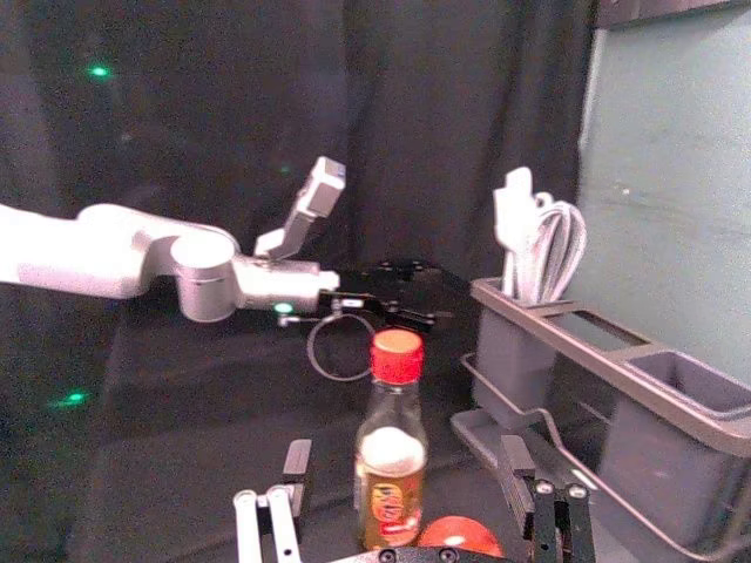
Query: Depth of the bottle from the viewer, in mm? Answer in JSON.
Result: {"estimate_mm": 284}
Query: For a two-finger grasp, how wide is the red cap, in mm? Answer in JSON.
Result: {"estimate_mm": 30}
